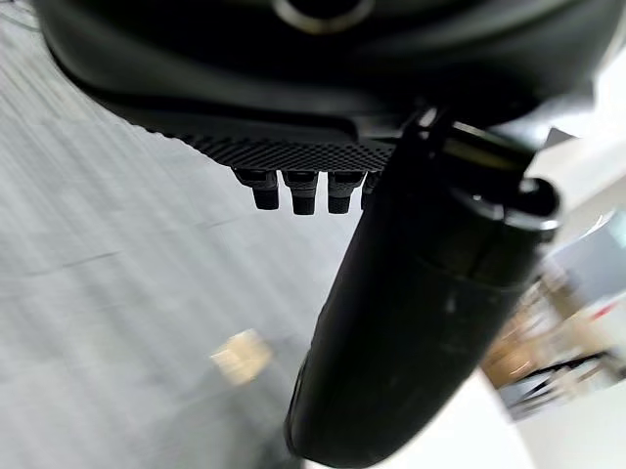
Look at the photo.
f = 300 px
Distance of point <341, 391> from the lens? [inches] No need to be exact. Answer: 3 inches
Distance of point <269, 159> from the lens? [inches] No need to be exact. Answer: 3 inches
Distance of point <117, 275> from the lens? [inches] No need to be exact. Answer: 30 inches
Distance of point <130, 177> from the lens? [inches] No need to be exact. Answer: 38 inches
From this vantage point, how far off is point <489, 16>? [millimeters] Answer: 40 millimeters
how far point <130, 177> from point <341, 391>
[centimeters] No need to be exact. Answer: 114 centimeters
